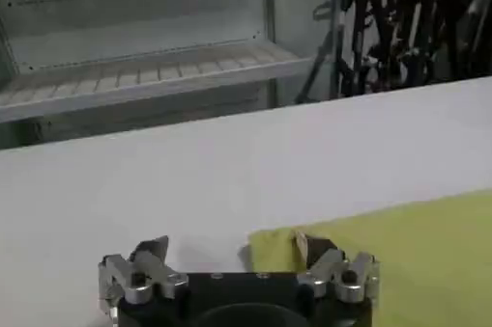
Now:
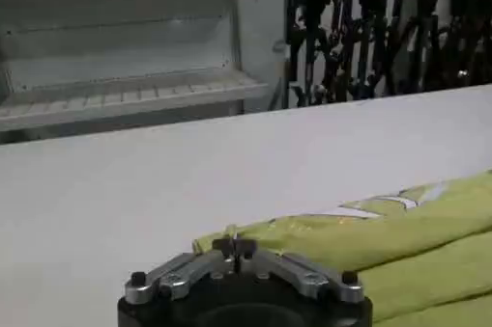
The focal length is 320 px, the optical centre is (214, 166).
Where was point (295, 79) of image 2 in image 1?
[340, 51]
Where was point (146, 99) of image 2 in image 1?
[166, 81]
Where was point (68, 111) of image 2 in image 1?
[76, 97]
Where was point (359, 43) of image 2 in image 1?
[419, 5]
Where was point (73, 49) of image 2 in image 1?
[83, 23]
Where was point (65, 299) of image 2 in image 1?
out of view
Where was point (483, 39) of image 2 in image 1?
out of view
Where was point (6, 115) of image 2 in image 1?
[7, 103]
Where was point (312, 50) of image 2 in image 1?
[364, 15]
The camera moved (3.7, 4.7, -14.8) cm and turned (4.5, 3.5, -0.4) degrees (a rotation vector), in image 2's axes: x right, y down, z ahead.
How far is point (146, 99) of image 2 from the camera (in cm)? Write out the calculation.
Match in image 1: (166, 81)
Lens distortion: small
Corrected for the turn = (166, 81) rotated by (-4.5, -3.5, 0.4) degrees = (147, 106)
Parallax in y = 106 - 99 = 7 px, too small to triangulate
Depth ≈ 99.6 cm
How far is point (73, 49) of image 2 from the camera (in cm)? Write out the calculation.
Match in image 1: (83, 23)
Lens distortion: small
Corrected for the turn = (83, 23) rotated by (-4.5, -3.5, 0.4) degrees = (65, 48)
Parallax in x = 65 - 73 = -8 px, too small to triangulate
Depth ≈ 121.4 cm
